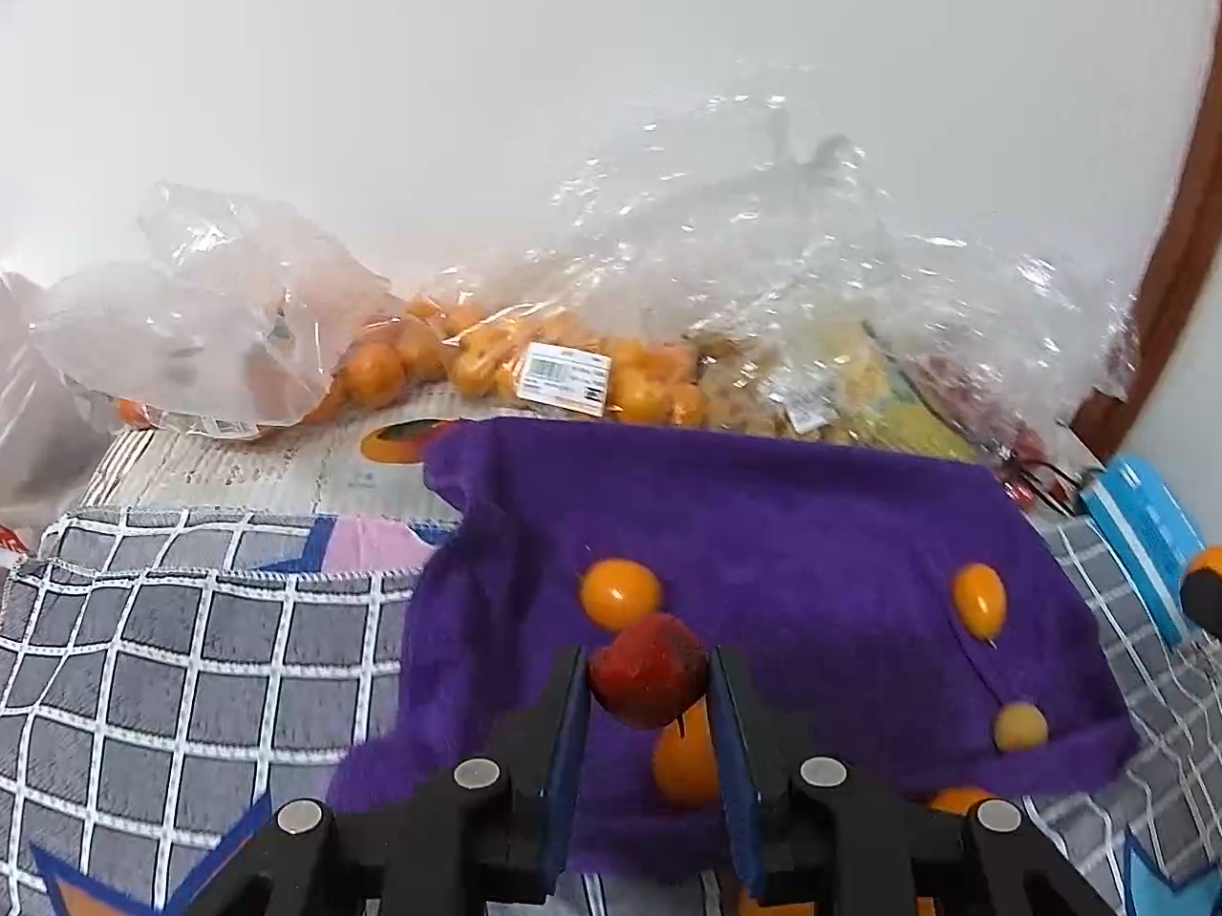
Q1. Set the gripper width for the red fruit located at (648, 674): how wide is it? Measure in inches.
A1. around 0.9 in

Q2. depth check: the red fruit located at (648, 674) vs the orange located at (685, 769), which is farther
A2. the orange

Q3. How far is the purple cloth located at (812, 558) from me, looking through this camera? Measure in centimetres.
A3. around 30.6 cm

